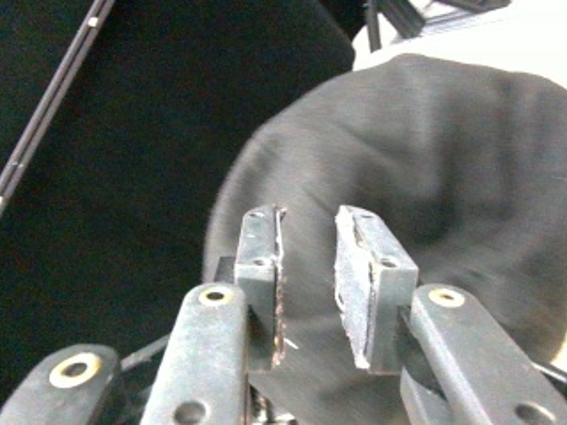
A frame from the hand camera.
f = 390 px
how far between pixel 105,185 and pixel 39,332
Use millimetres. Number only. 487
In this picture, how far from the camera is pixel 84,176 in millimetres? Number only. 1044
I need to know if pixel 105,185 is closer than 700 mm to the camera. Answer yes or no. no
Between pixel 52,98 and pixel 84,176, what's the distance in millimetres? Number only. 214
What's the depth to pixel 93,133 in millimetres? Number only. 1026
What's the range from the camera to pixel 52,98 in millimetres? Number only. 944
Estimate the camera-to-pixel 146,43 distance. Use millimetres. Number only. 1034
